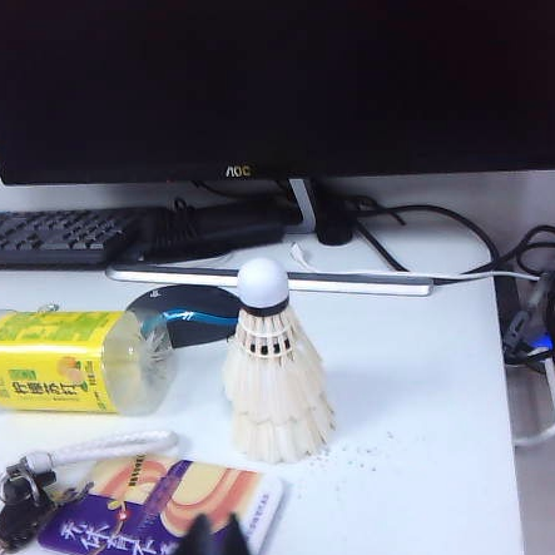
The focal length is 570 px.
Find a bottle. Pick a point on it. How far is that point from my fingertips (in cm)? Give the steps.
Where the fingertips would meet: at (220, 520), depth ≈ 9.6 cm
Bottle: at (50, 360), depth ≈ 34.8 cm
Forward = object depth - fingertip depth = 34.8 - 9.6 = 25.2 cm
Right of the fingertips ≈ -12.7 cm
Down from the fingertips ≈ 0.0 cm
Total distance = sqrt(forward^2 + right^2 + down^2) = sqrt(25.2^2 + (-12.7)^2 + 0.0^2) = 28.2 cm
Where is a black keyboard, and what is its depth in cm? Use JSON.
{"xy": [31, 238], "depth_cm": 61.1}
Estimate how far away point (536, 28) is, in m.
0.40
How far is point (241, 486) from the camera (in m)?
0.29
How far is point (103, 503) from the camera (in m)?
0.29
